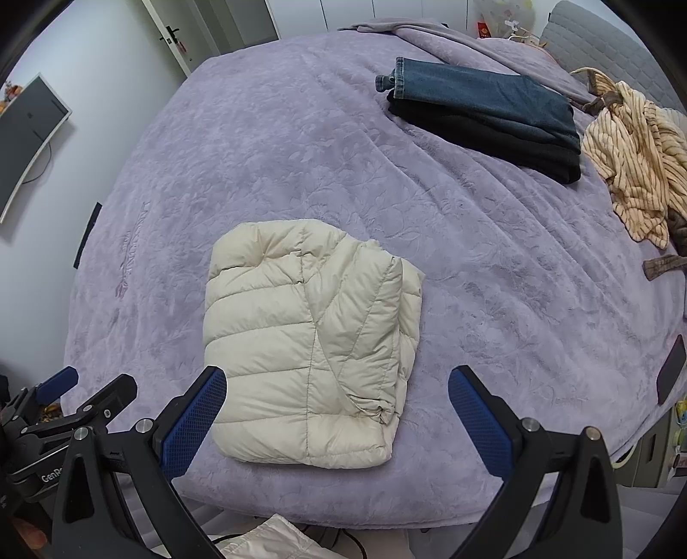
[INFO] camera-to-pixel (x=514, y=333) distance: 27.3 cm
[INFO] relative depth the black garment at (x=480, y=133) wrt pixel (x=137, y=403): 5.4 cm
[INFO] measured distance pixel (x=425, y=456) to the black garment at (x=480, y=133): 51.6 cm
[INFO] pixel (x=137, y=403) → pixel (x=161, y=230) length: 32.0 cm
[INFO] deeper of pixel (x=425, y=456) and pixel (x=501, y=456): pixel (x=425, y=456)
